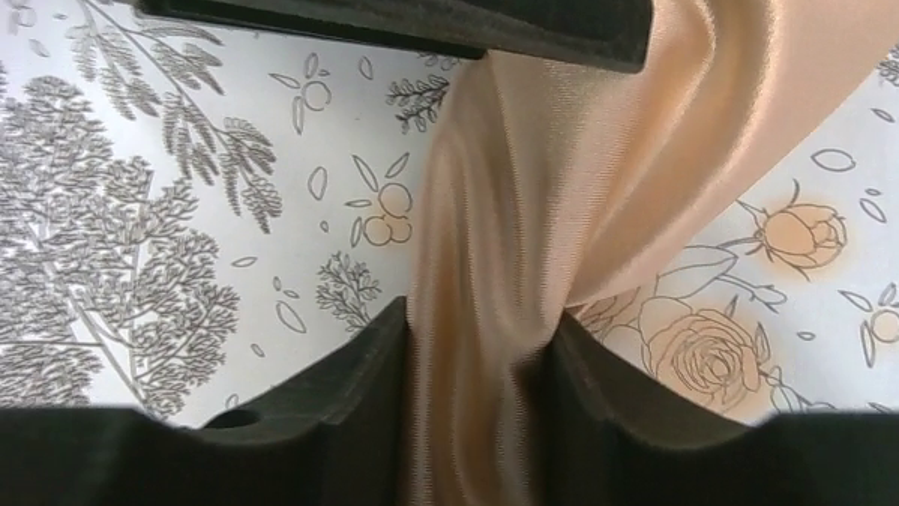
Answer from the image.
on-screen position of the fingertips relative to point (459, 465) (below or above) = above
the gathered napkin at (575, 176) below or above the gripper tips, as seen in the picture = above
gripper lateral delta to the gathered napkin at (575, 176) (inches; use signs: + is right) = +0.8
